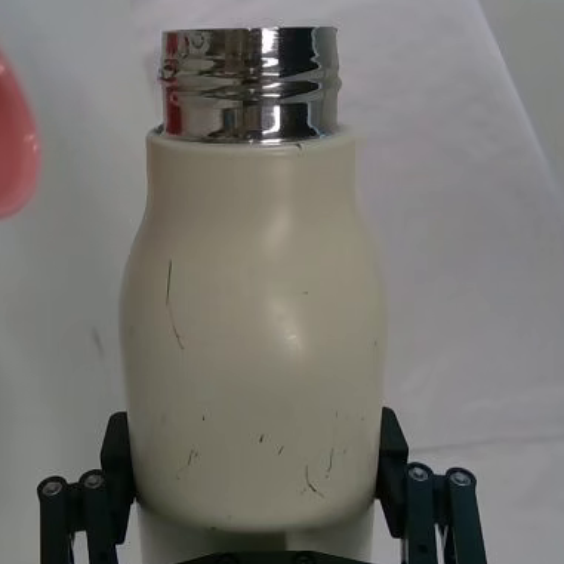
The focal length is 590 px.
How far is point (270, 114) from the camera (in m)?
0.116
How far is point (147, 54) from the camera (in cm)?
55.9
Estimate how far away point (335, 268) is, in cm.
12.4
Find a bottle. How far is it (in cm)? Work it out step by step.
Position in the image: (252, 323)
Edge pixels: (244, 28), (259, 534)
Span in the image = √((259 - 244)² + (534 - 28)²) = 506 px
Actual span ≈ 11.2 cm
Distance = focal length × actual span / span in the image = 590 × 11.2 / 506 = 13.1 cm
